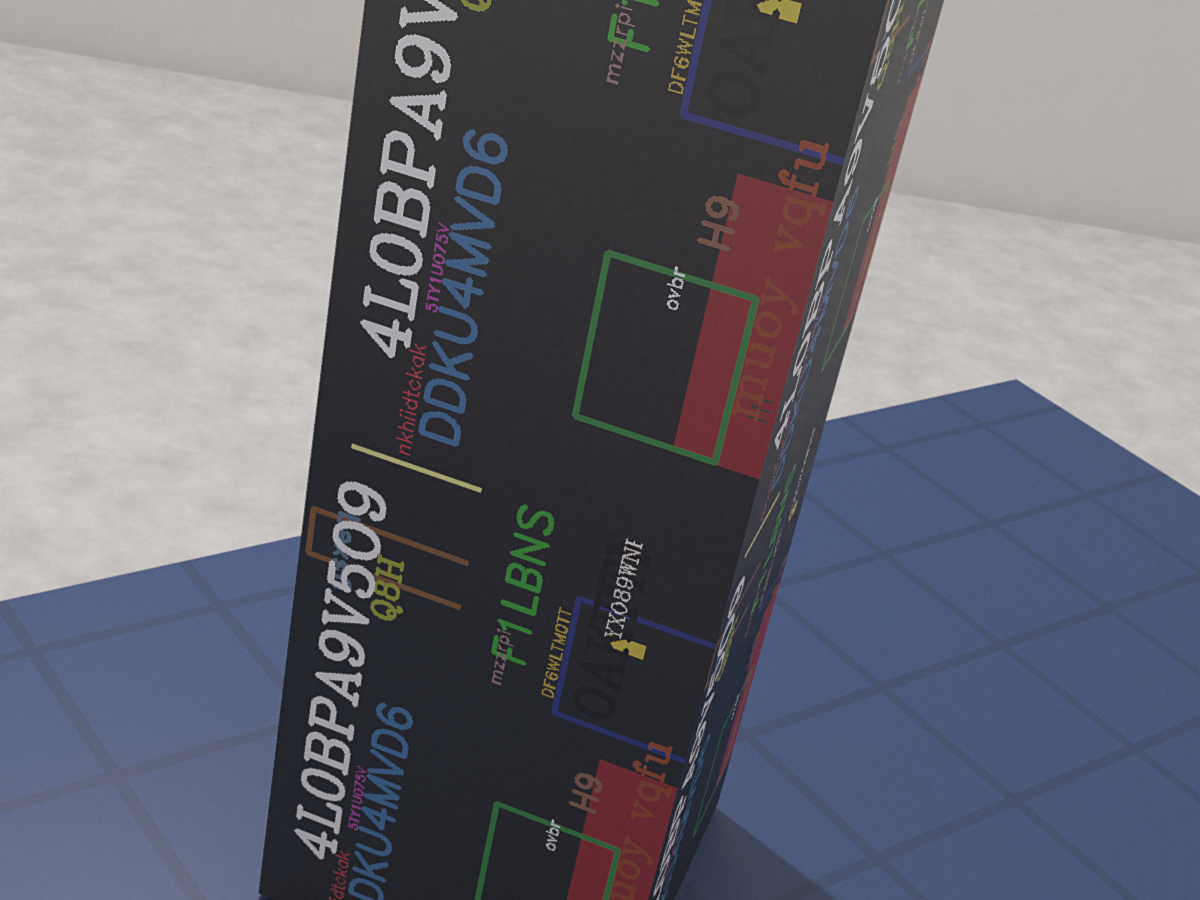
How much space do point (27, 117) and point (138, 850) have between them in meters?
2.59

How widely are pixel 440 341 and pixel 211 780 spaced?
127 millimetres

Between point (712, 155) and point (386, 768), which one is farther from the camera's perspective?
point (386, 768)

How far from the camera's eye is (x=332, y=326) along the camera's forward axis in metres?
0.26

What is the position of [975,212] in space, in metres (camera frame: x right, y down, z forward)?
(0.661, -0.418, 3.131)

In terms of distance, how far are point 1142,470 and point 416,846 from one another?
30.6cm

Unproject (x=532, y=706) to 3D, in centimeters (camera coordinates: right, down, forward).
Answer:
(-1.1, 4.0, 27.9)

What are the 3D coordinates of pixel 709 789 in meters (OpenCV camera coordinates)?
(0.020, 0.063, 0.332)

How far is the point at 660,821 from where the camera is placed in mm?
281

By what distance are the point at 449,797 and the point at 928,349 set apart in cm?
235.7

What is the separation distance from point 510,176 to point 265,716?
16.0 cm

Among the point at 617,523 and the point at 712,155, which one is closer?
the point at 712,155

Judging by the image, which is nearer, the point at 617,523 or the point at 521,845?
the point at 617,523

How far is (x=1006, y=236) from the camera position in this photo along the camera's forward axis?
3055 mm

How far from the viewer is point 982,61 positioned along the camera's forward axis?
119.12 inches

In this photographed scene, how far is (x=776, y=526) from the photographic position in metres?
0.29

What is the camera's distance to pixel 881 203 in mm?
288

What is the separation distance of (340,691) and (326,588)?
0.02m

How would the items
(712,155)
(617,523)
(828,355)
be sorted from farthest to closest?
(828,355) → (617,523) → (712,155)

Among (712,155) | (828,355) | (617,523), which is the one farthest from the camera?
(828,355)

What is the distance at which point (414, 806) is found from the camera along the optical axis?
11.67 inches

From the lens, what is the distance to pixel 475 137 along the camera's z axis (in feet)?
0.79

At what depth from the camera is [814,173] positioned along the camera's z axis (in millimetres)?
228
